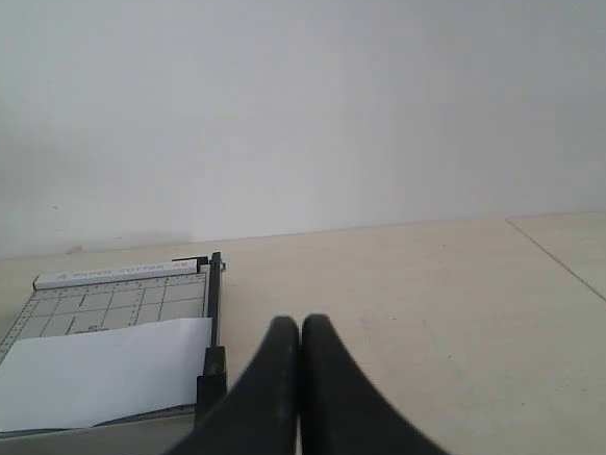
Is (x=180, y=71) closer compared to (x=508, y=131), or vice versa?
(x=180, y=71)

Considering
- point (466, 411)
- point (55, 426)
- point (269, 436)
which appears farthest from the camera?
point (466, 411)

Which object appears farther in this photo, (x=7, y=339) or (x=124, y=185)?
(x=124, y=185)

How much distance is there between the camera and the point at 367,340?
0.499 m

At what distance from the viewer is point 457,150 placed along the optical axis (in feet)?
2.275

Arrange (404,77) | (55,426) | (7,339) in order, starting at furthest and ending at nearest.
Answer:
(404,77) > (7,339) > (55,426)

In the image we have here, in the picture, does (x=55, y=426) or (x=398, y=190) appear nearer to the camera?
(x=55, y=426)

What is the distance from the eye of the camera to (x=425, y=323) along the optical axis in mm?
523

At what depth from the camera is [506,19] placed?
0.622 m

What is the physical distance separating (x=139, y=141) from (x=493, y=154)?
468 mm

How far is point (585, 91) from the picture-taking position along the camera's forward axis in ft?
2.214

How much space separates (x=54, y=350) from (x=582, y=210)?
70.2 cm

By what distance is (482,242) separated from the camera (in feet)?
2.244

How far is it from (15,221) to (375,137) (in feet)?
1.577

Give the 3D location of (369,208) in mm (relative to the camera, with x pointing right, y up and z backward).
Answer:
(92, 26, -718)

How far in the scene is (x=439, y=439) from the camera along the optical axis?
0.393 m

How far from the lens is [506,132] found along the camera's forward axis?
27.13 inches

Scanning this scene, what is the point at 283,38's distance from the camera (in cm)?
60.5

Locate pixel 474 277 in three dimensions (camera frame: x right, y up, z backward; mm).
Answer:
(198, -57, -601)

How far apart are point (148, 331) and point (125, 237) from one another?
0.891 feet

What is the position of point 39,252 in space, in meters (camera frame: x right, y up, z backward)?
(-0.353, -0.033, -0.693)

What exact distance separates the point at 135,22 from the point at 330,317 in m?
0.395

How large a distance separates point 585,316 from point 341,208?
0.317 meters
